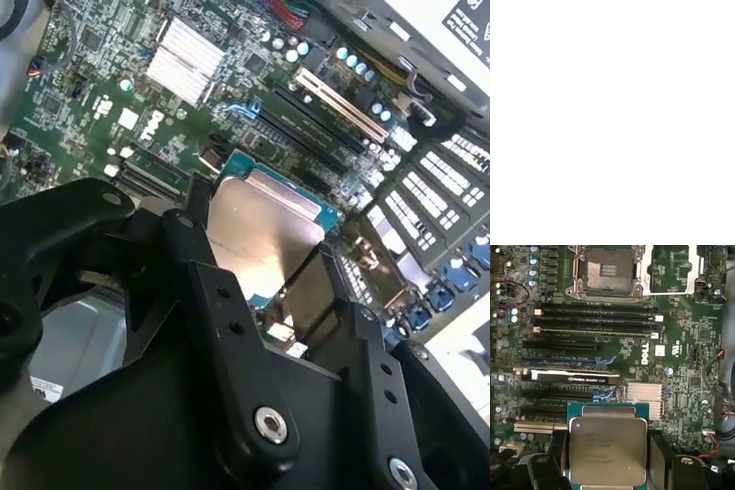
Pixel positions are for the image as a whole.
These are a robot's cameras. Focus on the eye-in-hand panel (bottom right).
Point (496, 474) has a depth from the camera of 10 centimetres.
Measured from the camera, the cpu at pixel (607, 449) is 16 centimetres away.
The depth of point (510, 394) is 34 centimetres.
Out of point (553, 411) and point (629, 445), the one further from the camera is point (553, 411).
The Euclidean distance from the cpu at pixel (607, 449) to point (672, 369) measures 22 centimetres.
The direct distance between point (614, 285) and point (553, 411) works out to 17 centimetres.
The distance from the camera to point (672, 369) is 35 centimetres.
